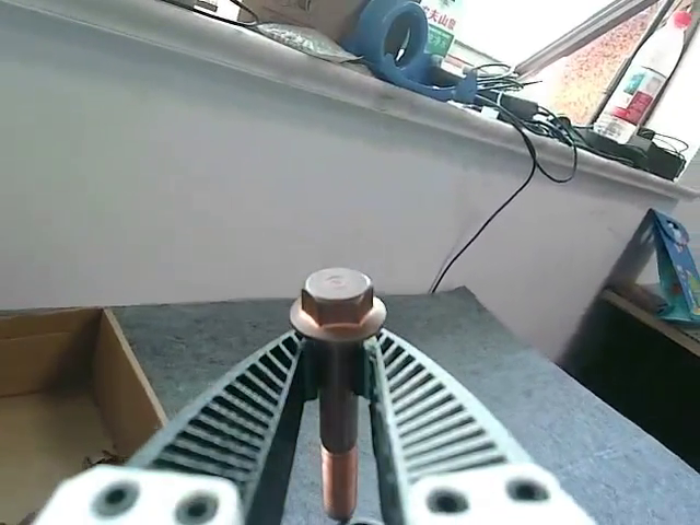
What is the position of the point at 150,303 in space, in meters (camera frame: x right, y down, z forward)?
(-0.183, 0.037, 0.451)

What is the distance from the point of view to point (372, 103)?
0.46 m

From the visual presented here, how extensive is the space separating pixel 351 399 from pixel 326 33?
0.42 meters

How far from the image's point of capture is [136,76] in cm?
35.2

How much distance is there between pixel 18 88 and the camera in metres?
0.32

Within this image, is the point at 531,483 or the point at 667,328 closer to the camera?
the point at 531,483

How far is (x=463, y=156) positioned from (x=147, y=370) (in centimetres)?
41.6

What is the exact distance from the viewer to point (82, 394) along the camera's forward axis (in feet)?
1.09

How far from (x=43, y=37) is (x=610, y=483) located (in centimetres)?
57.1

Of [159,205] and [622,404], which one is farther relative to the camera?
[622,404]

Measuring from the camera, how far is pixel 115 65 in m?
0.34

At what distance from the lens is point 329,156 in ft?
1.58

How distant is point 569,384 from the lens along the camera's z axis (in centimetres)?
59.6

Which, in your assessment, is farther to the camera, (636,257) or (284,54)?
(636,257)

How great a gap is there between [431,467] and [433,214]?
0.55 meters

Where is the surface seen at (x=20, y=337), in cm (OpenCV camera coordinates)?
(-19.9, 4.5, 29.8)

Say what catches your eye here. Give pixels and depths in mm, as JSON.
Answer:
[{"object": "copper bolt", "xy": [336, 384], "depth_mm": 112}]

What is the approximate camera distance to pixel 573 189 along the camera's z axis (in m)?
0.77
